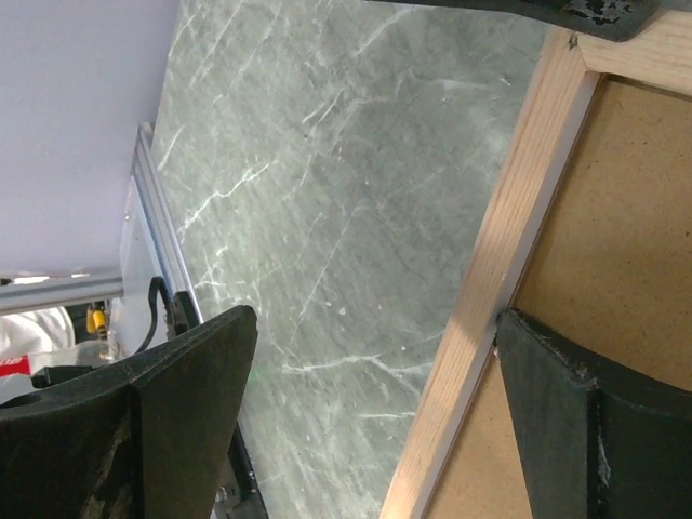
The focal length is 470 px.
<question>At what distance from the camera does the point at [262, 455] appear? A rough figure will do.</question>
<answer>About 15 inches.</answer>
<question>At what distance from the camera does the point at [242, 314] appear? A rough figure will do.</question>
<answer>About 6 inches.</answer>
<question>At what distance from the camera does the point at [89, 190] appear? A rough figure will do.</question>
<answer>About 23 inches.</answer>
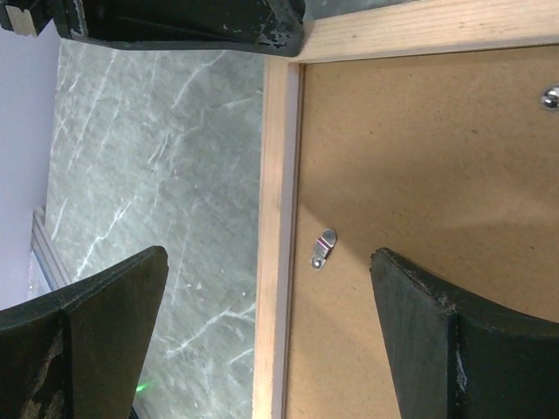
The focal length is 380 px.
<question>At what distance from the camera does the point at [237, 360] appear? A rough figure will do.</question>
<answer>About 10 inches.</answer>
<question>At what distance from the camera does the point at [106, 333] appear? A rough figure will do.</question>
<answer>About 4 inches.</answer>
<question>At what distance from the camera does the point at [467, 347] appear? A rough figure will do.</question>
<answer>About 3 inches.</answer>
